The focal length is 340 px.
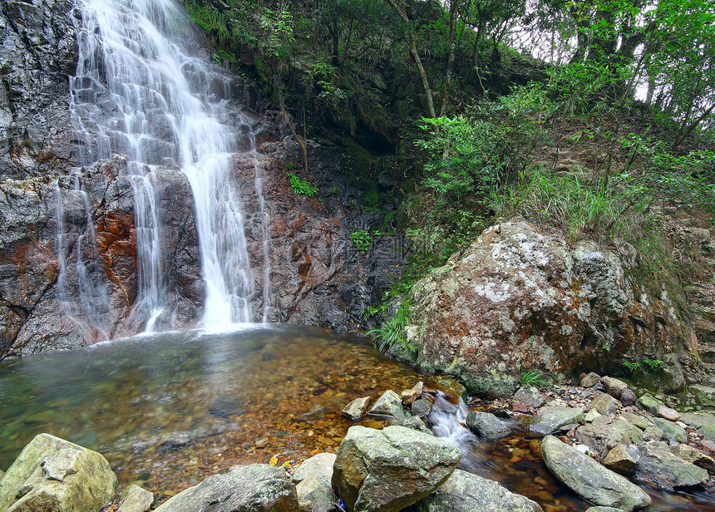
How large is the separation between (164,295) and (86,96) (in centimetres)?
516

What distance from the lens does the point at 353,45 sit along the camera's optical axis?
11.6 metres

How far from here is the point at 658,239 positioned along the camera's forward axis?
18.5 ft

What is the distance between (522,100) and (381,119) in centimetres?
556

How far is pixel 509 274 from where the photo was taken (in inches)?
191

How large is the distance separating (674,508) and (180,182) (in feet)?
30.5

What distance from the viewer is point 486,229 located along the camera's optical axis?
18.5 ft

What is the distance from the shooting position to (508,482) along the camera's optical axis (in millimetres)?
2996

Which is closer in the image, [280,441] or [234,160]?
[280,441]

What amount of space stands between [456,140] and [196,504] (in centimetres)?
643

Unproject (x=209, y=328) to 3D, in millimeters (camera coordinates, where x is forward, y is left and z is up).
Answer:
(7090, 3112, -1526)

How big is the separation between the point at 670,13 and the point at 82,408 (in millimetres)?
9544

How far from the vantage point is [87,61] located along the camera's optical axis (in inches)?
325

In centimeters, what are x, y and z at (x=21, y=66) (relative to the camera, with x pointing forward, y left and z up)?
(728, 724, 409)

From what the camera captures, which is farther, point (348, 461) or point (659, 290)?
point (659, 290)

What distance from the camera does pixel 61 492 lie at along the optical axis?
2.29 m

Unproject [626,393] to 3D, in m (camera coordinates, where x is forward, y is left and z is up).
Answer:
(4.05, -3.23, -1.65)

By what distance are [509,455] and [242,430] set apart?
272cm

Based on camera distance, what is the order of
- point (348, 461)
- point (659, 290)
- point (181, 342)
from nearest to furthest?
point (348, 461) → point (659, 290) → point (181, 342)

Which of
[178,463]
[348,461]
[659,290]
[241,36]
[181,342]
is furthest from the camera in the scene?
[241,36]

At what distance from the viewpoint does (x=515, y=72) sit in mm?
11328

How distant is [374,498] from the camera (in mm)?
2193

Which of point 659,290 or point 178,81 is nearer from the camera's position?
point 659,290
